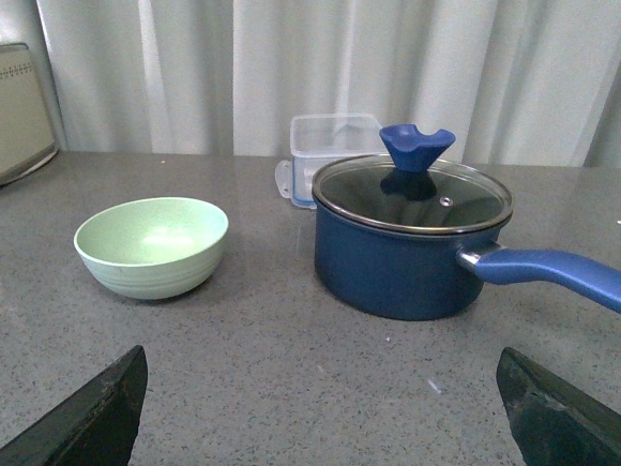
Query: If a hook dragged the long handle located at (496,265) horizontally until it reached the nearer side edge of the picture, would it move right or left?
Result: right
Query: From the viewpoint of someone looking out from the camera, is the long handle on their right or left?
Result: right
